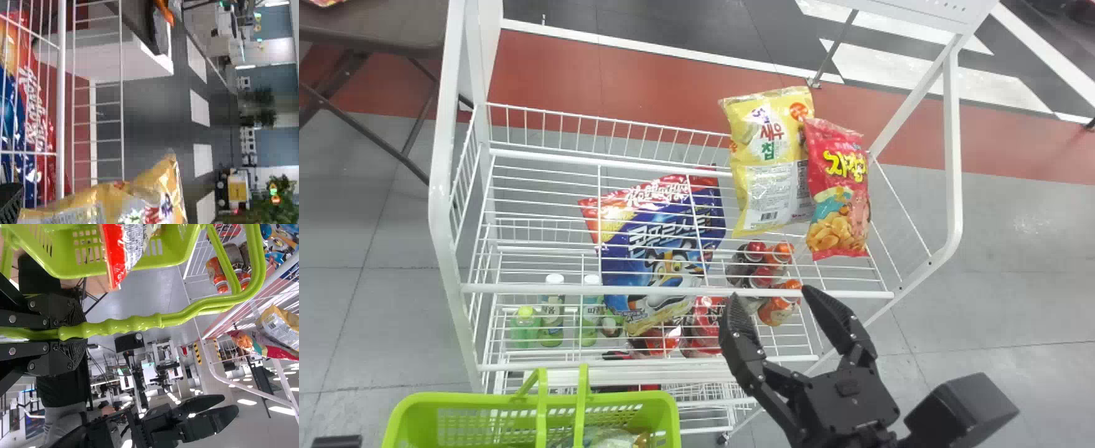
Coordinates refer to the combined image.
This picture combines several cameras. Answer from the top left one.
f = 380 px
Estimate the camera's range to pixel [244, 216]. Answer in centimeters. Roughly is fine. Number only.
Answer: 720
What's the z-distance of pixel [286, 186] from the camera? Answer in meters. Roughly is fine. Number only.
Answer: 7.32
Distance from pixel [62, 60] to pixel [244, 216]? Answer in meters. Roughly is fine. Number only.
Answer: 7.20
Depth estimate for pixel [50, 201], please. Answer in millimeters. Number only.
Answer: 562
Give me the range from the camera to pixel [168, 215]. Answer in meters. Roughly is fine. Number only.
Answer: 0.47
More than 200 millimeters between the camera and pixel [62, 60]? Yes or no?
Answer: yes
